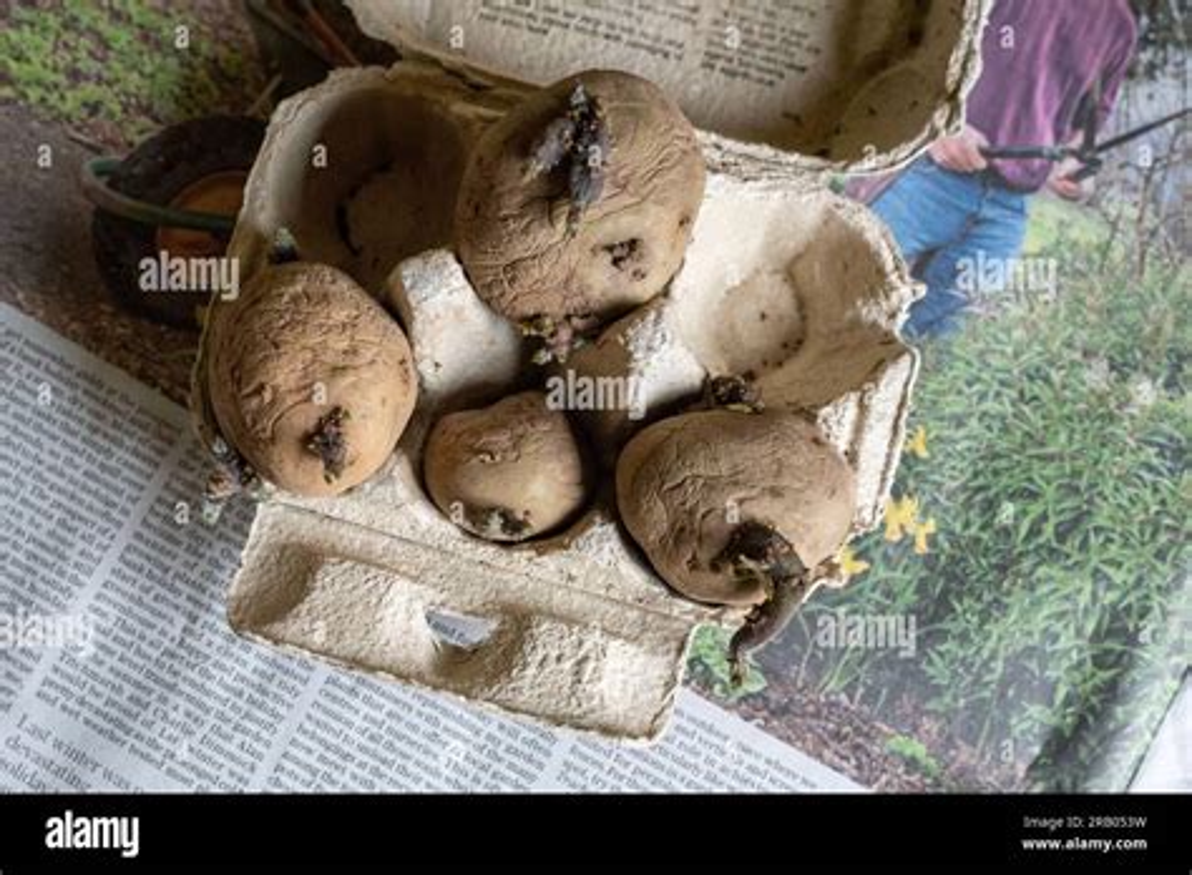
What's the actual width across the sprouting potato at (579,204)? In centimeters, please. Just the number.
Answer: 5.2
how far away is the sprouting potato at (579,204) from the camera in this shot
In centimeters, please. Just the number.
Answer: 41.4
